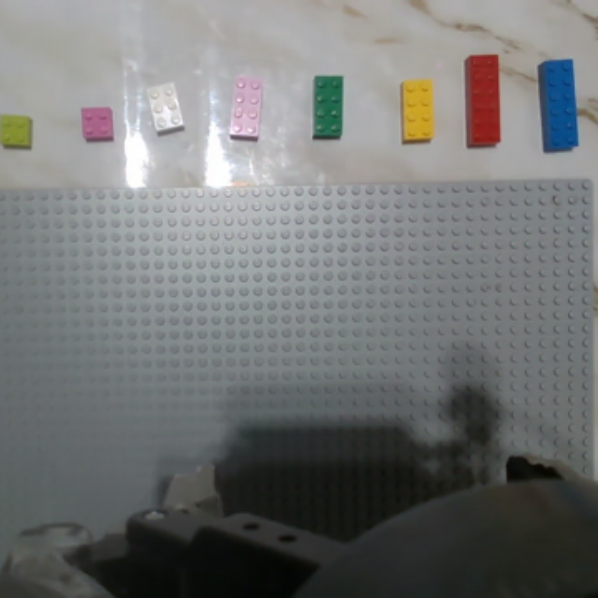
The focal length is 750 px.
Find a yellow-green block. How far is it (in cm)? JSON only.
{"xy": [14, 125], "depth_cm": 41.7}
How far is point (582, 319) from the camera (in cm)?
42.2
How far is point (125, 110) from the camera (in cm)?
42.3
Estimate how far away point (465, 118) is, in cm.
42.2
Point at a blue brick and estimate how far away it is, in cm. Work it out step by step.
Pixel: (553, 68)
Opposite edges: (554, 60), (561, 149)
Apparent size = √((561 - 554)² + (149 - 60)²) = 89 px
True size ≈ 4.9 cm
Depth = focal length × true size / apparent size = 750 × 4.9 / 89 = 41.3 cm
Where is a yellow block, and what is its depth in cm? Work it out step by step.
Pixel: (417, 90)
Opposite edges: (417, 80), (417, 140)
Apparent size = 140 - 80 = 60 px
True size ≈ 3.3 cm
Depth = focal length × true size / apparent size = 750 × 3.3 / 60 = 41.2 cm
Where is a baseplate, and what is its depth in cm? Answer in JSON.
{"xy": [318, 338], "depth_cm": 42.2}
